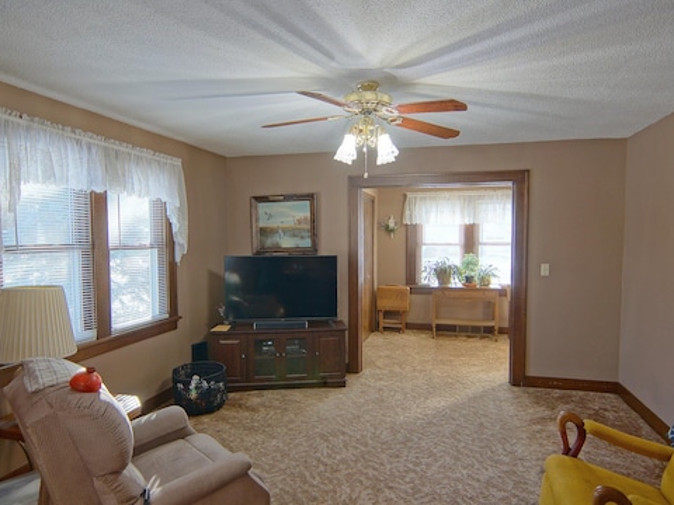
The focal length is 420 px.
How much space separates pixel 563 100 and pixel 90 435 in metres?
3.21

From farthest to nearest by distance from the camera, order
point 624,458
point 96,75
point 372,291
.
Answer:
point 372,291 → point 624,458 → point 96,75

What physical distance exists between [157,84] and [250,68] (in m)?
0.66

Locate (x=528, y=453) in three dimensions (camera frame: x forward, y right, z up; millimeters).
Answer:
(2912, 1320, -1387)

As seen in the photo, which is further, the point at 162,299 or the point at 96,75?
the point at 162,299

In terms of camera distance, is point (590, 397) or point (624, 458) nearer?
point (624, 458)

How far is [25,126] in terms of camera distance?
2555 mm

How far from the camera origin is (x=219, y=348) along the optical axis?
4078 mm

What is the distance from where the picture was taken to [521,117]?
324 cm

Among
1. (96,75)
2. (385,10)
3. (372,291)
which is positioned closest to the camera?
(385,10)

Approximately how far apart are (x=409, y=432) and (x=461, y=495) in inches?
31.0

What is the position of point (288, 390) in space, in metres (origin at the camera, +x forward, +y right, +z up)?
(4.11, -0.47, -1.34)

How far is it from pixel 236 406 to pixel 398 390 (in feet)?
4.99

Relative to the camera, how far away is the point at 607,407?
12.0 ft

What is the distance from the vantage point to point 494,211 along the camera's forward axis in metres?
6.50

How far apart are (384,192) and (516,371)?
11.8 ft

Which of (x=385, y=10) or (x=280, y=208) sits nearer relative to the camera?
(x=385, y=10)

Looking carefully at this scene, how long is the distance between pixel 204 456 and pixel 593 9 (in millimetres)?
2613

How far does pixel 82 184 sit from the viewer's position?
2919 mm

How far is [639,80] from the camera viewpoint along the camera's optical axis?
8.07 feet

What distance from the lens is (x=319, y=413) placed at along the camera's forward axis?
359 centimetres

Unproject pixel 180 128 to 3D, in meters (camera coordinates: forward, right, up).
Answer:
(3.57, -1.32, 1.05)

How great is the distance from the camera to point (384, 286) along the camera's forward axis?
6.51 meters
